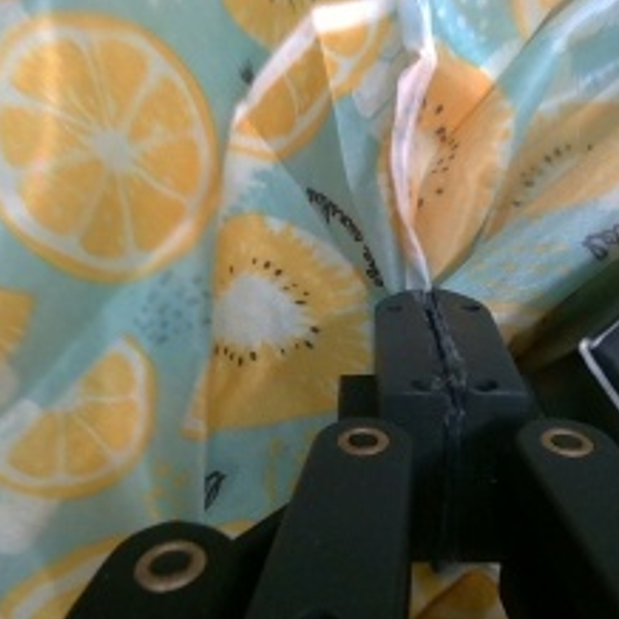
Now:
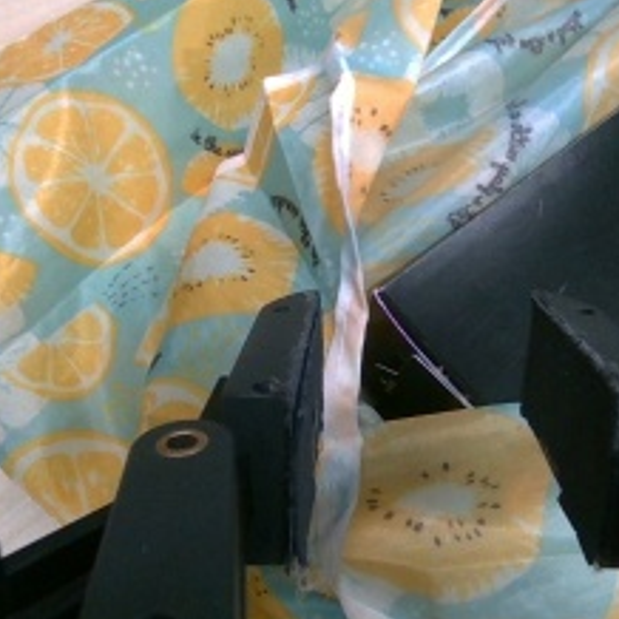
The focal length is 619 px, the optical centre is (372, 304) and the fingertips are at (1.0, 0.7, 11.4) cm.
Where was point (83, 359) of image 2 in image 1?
[111, 425]
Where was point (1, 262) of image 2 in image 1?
out of view
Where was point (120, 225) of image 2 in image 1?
[154, 216]
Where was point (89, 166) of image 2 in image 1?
[100, 132]
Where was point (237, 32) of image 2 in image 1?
out of view
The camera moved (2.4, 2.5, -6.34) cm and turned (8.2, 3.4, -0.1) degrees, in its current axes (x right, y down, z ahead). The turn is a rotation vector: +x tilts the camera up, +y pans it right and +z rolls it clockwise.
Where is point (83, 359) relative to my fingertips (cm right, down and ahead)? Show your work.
Match in image 1: (111, 425)
Lens distortion: small
Corrected for the turn = (111, 425) rotated by (-8.2, -3.4, 0.1) degrees = (55, 525)
Shift in y = 525 - 359 = 166 px
Pixels from centre = 525 - 304 = 221 px
Depth = (focal length · move down - pixels from centre · move ahead) / shift = (619 · 2.5 - 221 · (-6.34)) / 166 = (1547.5 - (-1401.14)) / 166 = 2948.64 / 166 = 17.8 cm
Right of the camera = (x - centre x) · depth / focal length = (83 - 372) · 17.8 / 619 = -8.3 cm
Down from the camera = (y - centre y) · depth / focal length = (359 - 304) · 17.8 / 619 = 1.6 cm
Offset = (right, down, depth) - fingertips = (-8.3, 1.6, 17.8) - (1.0, 0.7, 11.4) = (-9.3, 0.9, 6.4) cm
If I closed now, would that point be between the fingertips? no
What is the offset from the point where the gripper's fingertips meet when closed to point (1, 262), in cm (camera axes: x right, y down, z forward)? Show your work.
Match in image 1: out of view, so can't triangulate
Depth by eye ≈ 16.4 cm
Right of the camera = (x - centre x) · depth / focal length = (1 - 372) · 16.4 / 619 = -9.8 cm
Down from the camera = (y - centre y) · depth / focal length = (262 - 304) · 16.4 / 619 = -1.1 cm
Offset = (right, down, depth) - fingertips = (-9.8, -1.1, 16.4) - (1.0, 0.7, 11.4) = (-10.8, -1.8, 5.0) cm
If I closed now, would that point be between the fingertips? no
